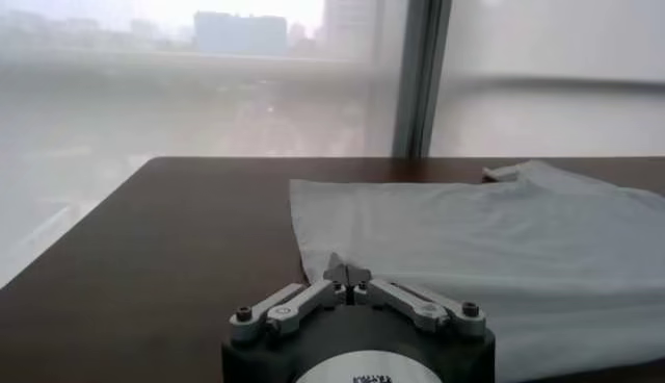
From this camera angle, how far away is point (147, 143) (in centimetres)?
72.2

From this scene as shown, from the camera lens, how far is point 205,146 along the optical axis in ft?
2.450

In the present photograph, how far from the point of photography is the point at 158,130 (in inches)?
28.20

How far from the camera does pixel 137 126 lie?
70.5 cm

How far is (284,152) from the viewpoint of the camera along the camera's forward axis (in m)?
0.786

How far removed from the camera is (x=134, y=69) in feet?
2.166

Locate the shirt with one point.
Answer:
[499,250]
